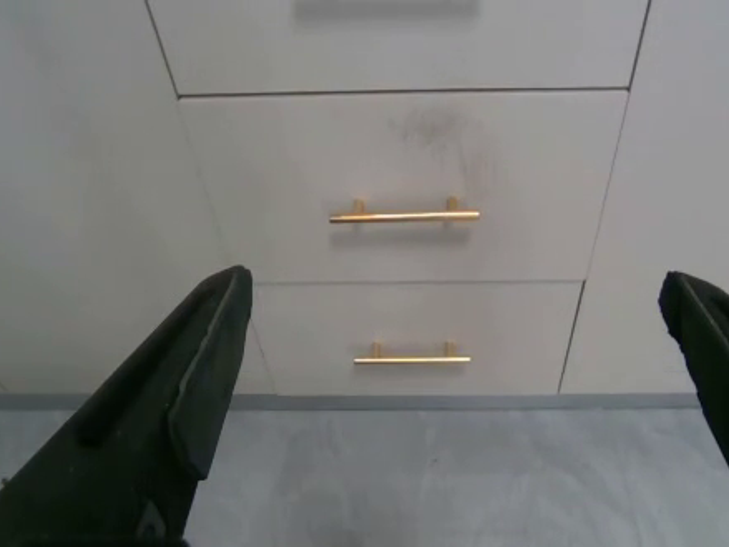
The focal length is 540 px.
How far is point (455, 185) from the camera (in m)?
0.553
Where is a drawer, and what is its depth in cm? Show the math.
Location: (248, 47)
Edge pixels: (163, 47), (636, 47)
Size in the image = 636 − 163 = 473 px
True size ≈ 40.2 cm
Distance from the camera = focal length × true size / size in the image = 540 × 40.2 / 473 = 45.9 cm
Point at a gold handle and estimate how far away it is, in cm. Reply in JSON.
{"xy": [450, 215], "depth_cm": 55.8}
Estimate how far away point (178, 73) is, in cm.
47.2
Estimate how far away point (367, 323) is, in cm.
69.8
